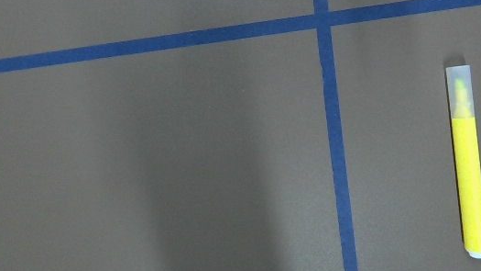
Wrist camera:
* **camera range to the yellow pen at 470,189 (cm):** 29
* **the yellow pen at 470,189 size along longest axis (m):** 0.13
